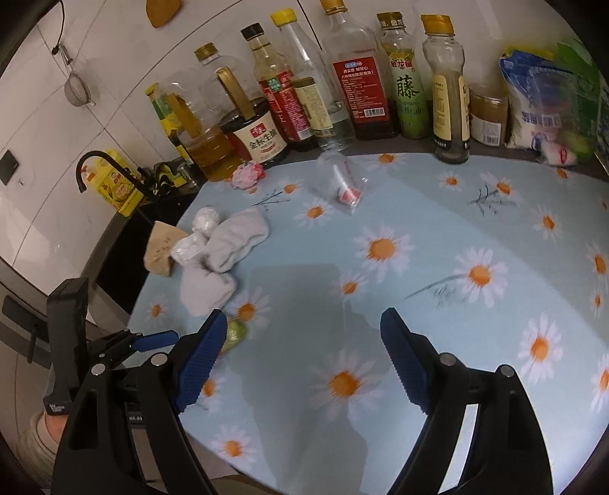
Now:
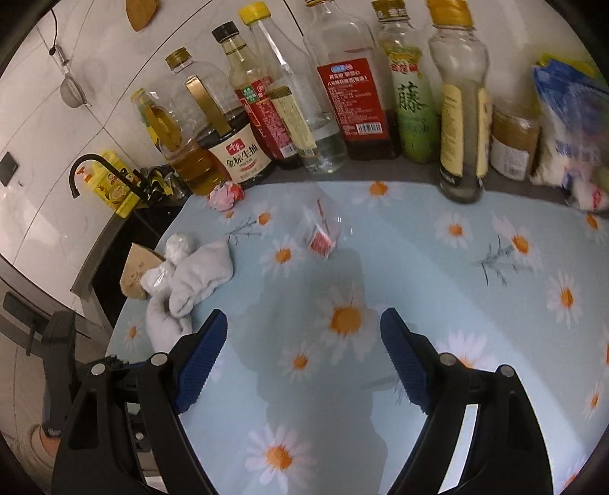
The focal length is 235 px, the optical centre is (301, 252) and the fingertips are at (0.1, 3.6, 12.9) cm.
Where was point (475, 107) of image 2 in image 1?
[457, 90]
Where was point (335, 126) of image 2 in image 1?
[345, 112]
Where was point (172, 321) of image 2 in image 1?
[215, 275]
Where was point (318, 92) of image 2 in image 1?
[333, 83]
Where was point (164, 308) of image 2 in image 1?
[204, 266]
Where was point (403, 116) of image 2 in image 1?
[401, 101]
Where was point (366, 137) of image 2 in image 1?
[371, 119]
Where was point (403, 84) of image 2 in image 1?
[401, 76]
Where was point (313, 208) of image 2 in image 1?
[342, 168]
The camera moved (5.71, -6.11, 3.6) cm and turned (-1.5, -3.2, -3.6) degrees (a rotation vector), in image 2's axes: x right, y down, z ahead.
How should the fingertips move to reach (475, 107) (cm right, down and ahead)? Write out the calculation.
In image 1: (457, 90)
Lens distortion: too large to triangulate
Depth ~ 11.9 cm
Right of the camera ~ 13.8 cm
Down from the camera ~ -11.5 cm
Offset = (right, down, depth) - fingertips = (13.8, -11.5, 11.9) - (0.1, 3.6, 12.9) = (13.7, -15.1, -1.0) cm
Between the fingers? no
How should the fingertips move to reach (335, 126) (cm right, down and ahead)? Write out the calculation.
In image 1: (345, 112)
Lens distortion: too large to triangulate
Depth ~ 26.4 cm
Right of the camera ~ 4.3 cm
Down from the camera ~ -16.0 cm
Offset = (right, down, depth) - fingertips = (4.3, -16.0, 26.4) - (0.1, 3.6, 12.9) = (4.2, -19.6, 13.5) cm
Between the fingers? no
